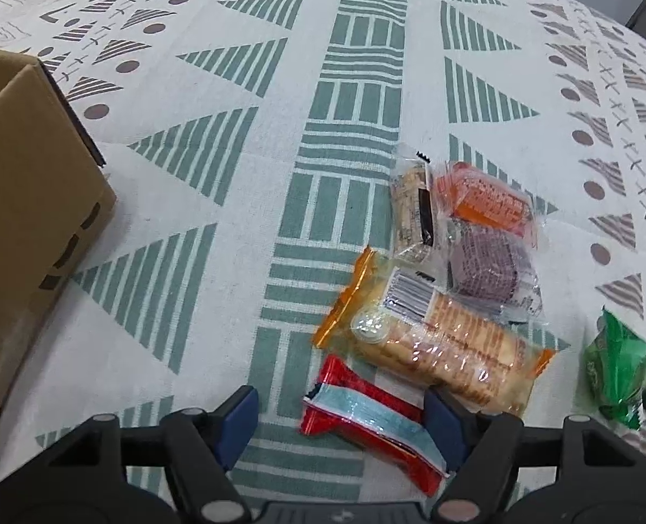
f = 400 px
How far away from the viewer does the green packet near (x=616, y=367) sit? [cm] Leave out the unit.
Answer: 14.0
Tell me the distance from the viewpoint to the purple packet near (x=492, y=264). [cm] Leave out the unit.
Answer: 16.4
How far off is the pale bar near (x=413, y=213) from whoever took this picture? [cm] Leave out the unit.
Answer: 18.7
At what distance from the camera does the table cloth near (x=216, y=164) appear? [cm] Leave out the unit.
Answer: 20.5
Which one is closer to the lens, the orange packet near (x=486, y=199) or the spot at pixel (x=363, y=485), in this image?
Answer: spot at pixel (x=363, y=485)
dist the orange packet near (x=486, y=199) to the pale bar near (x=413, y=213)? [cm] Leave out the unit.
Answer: 4.0
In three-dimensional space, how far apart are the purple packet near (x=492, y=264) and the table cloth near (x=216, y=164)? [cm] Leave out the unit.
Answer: 14.6
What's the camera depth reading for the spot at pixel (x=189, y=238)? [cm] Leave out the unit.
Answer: 18.6
